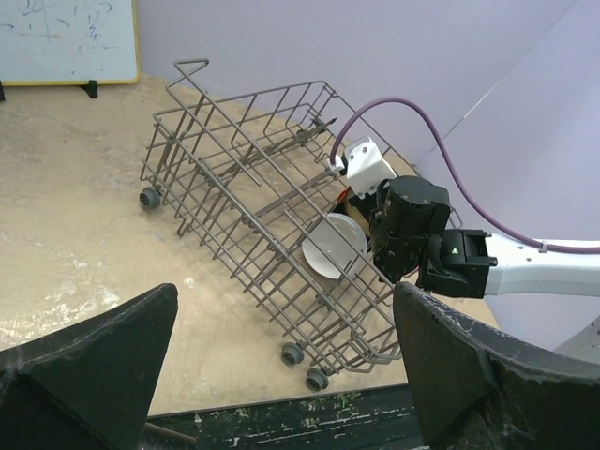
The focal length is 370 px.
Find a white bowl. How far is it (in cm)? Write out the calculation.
Position in the image: (323, 234)
Endpoints: (316, 271), (359, 225)
Apparent span = sqrt((359 - 316)^2 + (271 - 225)^2) = 63 px
Physical span: about 11.7 cm
Depth = focal length * physical span / apparent span = 370 * 11.7 / 63 = 68.7 cm
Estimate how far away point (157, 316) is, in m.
0.13
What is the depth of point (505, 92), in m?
1.03
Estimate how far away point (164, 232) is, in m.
0.58
